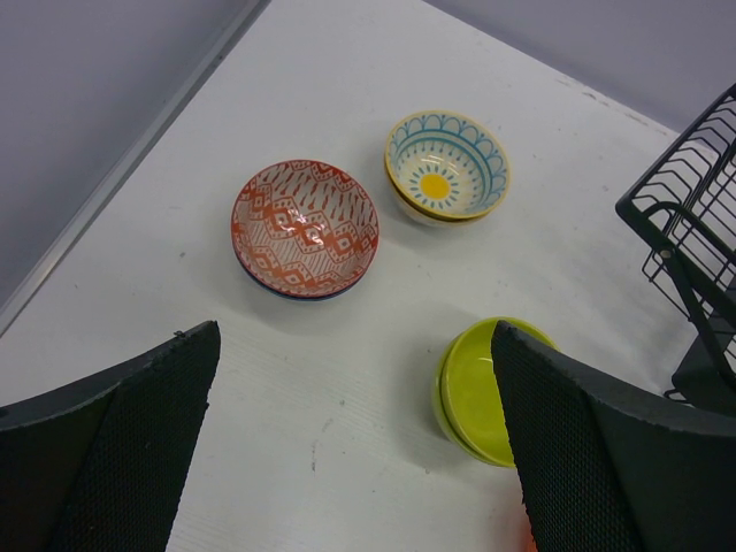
- Which is closer to where the photo was taken from, the floral bowl located at [447, 165] or the red patterned bowl located at [307, 228]?
- Comparing how far the floral bowl located at [447, 165] and the red patterned bowl located at [307, 228] are from the camera, the nearer is the red patterned bowl.
- Which is farther from the spot the photo was taken from, the point at [660, 500] or the lime green bowl located at [483, 392]?
- Of the point at [660, 500] and the lime green bowl located at [483, 392], the one farther from the camera is the lime green bowl located at [483, 392].
- Let me know whether the point at [378, 346] is farther from the camera than 29 centimetres. Return a boolean.
- True
- between the point at [630, 67] and the point at [597, 316] which is further from camera
- In this photo, of the point at [630, 67] and the point at [597, 316], the more distant one is the point at [630, 67].
- What's the range from the camera to the point at [154, 239]? Round it.
- The point at [154, 239] appears at a camera distance of 40 centimetres.
- Estimate how far from the lens the point at [638, 331] is. Round it.
- The z-distance from the camera to the point at [638, 331] is 49 centimetres.
